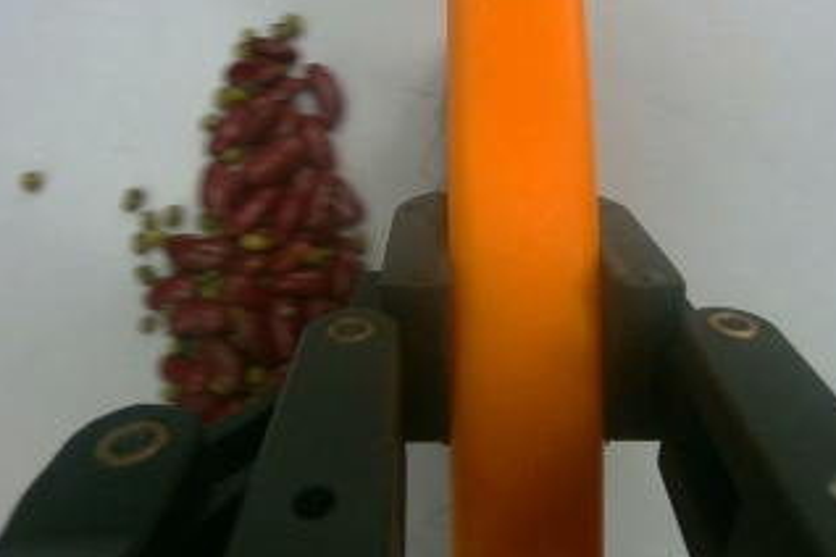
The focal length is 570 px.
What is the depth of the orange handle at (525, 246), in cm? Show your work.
Actual span ≈ 1.9 cm
Endpoints: (449, 247), (596, 246)
Span in pixels = √((596 − 449)² + (247 − 246)²) = 147 px
Distance from the camera = focal length × actual span / span in pixels = 570 × 1.9 / 147 = 7.4 cm
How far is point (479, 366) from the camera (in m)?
0.075
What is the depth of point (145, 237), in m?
0.140
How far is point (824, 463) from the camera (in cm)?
4.9
